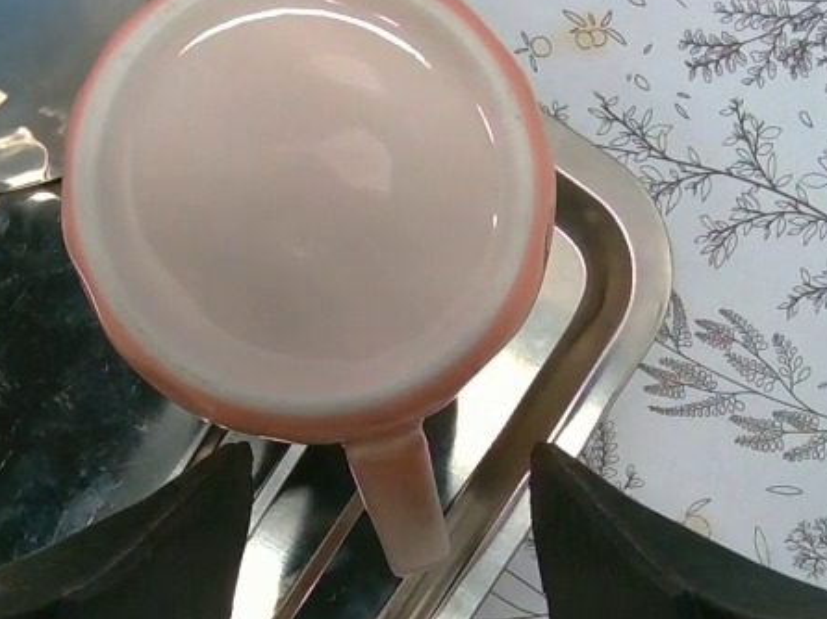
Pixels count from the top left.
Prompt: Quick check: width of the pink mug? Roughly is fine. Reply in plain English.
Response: Around 8 cm across.

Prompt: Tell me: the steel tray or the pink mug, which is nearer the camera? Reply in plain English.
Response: The pink mug, I think.

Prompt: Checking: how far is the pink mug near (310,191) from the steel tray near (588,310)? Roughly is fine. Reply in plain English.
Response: Around 12 cm.

